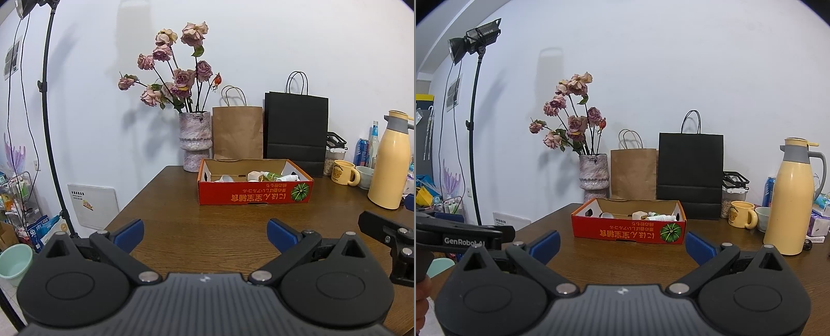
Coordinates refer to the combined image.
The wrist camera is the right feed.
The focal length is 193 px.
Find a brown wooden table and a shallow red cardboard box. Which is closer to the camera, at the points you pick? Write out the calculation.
Brown wooden table: at (623, 258), depth ~ 44.2 cm
Shallow red cardboard box: at (628, 231), depth ~ 52.3 cm
Compare the depths: 44.2 < 52.3
Answer: brown wooden table
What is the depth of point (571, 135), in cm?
69.7
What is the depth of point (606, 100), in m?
0.84
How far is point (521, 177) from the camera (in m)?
1.07
